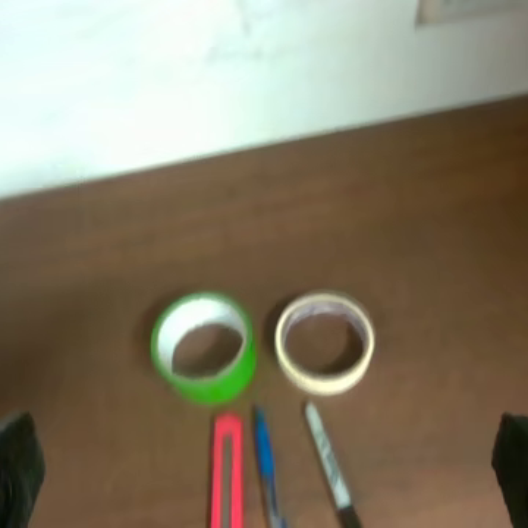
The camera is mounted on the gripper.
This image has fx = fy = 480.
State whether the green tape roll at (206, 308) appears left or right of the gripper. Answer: left
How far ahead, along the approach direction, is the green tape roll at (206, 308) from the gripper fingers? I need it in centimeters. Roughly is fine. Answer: 32cm along the approach axis.
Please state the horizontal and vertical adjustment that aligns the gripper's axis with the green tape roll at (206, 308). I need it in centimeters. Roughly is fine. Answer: It's 6cm left and 16cm down.
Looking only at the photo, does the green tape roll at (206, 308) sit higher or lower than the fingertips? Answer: In the photo, the green tape roll at (206, 308) appears higher than the fingertips.
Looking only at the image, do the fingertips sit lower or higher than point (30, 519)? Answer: The fingertips are higher in the image.
